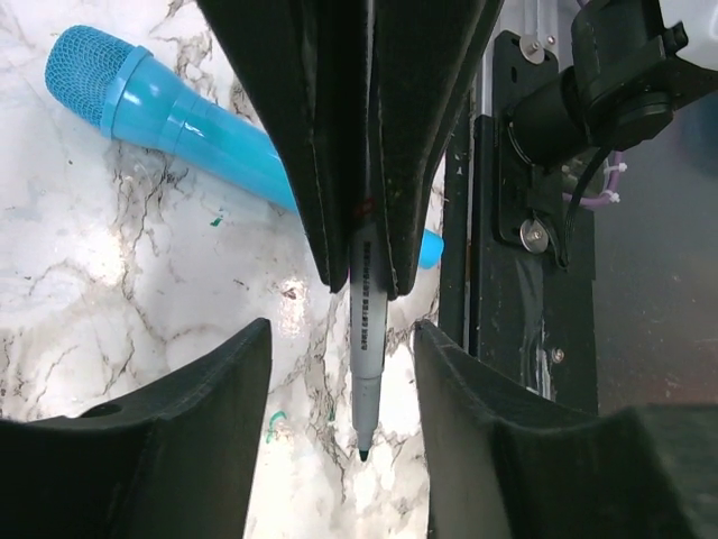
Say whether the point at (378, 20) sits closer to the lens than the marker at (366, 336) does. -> Yep
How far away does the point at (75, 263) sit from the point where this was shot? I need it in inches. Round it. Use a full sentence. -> The estimated depth of the point at (75, 263) from the camera is 9 inches.
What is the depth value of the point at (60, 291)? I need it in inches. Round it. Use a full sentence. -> The estimated depth of the point at (60, 291) from the camera is 9 inches.
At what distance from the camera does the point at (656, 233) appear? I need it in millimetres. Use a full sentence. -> The estimated depth of the point at (656, 233) from the camera is 438 millimetres.
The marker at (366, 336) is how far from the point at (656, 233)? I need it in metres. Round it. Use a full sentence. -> The actual distance between the point at (656, 233) and the marker at (366, 336) is close to 0.44 metres.
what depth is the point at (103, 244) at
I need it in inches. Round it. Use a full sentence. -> In this image, the depth of the point at (103, 244) is roughly 9 inches.
